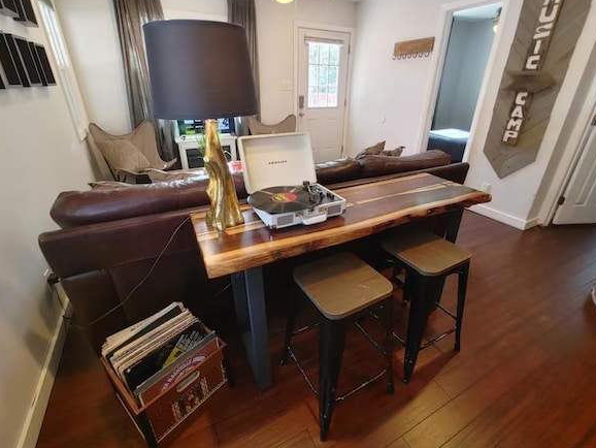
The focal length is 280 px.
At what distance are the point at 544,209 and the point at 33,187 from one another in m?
4.14

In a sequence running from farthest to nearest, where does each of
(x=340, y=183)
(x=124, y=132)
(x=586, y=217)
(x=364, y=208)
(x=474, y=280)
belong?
(x=124, y=132) → (x=586, y=217) → (x=474, y=280) → (x=340, y=183) → (x=364, y=208)

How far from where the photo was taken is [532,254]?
94.0 inches

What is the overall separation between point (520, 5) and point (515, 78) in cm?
61

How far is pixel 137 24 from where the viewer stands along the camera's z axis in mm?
3146

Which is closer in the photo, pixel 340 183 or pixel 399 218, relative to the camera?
pixel 399 218

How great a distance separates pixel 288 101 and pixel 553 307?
399 centimetres

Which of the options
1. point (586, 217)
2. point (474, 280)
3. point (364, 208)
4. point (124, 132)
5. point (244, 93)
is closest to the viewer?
point (244, 93)

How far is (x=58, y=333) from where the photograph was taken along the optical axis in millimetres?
1611

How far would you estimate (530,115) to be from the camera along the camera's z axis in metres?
2.52

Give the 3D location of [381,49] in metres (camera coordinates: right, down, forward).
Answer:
(1.21, -2.54, 4.00)

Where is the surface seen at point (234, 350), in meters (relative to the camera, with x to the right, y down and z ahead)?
(-0.35, 0.71, 1.60)

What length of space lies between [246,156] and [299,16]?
3.85m

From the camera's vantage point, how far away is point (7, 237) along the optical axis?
1320mm

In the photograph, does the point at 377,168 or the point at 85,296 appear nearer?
the point at 85,296

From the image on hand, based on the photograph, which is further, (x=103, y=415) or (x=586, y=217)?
(x=586, y=217)

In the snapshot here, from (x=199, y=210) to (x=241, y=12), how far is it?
135 inches

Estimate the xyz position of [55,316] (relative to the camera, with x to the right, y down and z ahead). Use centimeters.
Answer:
(-138, 52, 164)

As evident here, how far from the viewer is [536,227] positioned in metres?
2.80

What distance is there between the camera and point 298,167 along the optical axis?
1.30 metres

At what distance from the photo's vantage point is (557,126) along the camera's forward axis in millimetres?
2391

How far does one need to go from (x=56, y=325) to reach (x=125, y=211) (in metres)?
0.93

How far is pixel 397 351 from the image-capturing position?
1564mm
